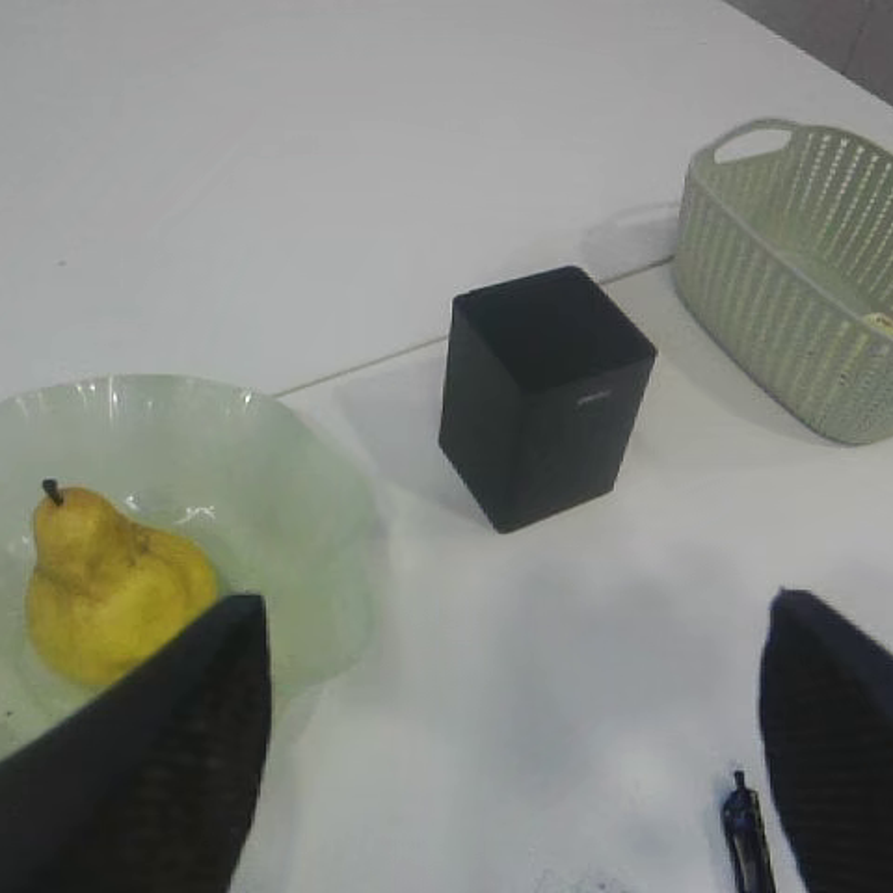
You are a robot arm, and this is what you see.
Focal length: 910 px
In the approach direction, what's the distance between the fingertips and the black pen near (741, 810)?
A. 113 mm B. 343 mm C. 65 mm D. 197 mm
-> D.
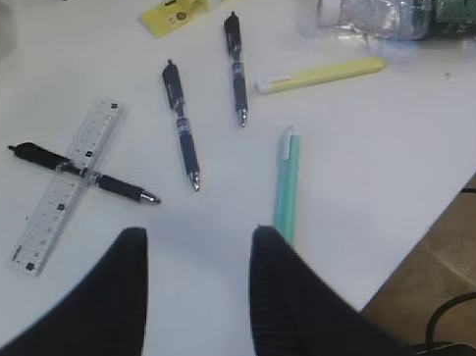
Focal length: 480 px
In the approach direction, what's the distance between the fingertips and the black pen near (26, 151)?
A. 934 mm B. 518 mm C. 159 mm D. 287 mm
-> D.
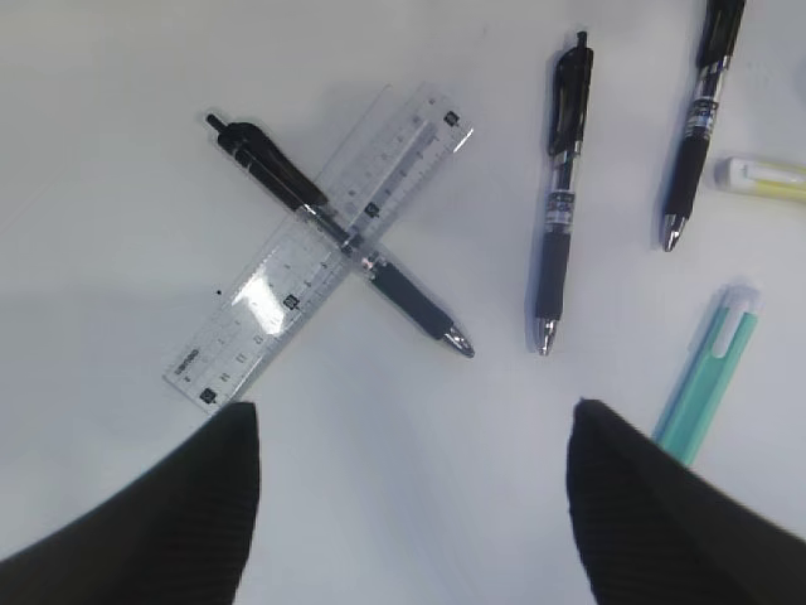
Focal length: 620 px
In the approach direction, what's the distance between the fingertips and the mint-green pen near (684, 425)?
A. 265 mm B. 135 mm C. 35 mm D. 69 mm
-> B.
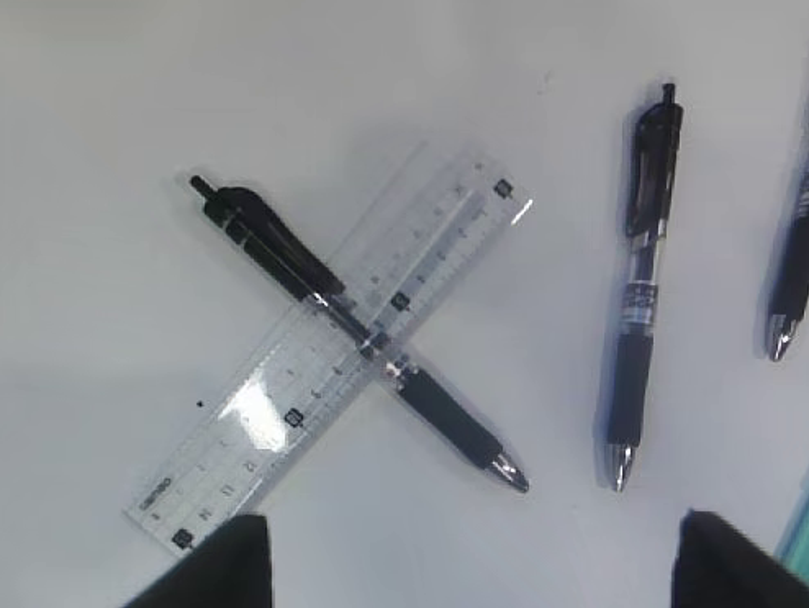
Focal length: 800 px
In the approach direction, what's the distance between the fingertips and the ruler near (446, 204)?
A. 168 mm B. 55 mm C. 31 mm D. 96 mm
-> A.
